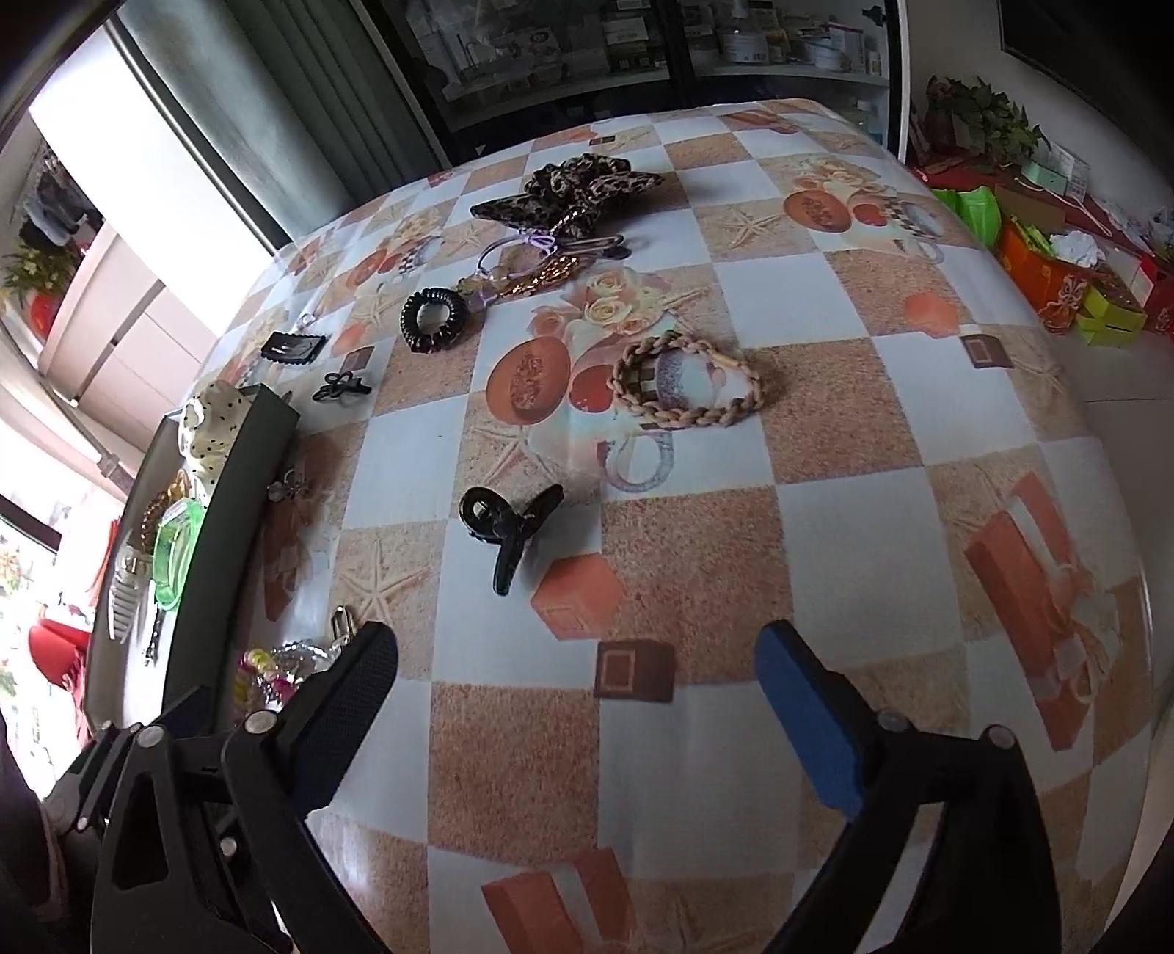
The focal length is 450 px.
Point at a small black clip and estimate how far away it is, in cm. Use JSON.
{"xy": [486, 511], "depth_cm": 15.9}
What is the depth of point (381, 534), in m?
0.189
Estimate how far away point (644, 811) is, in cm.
11.4
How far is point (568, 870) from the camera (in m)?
0.110
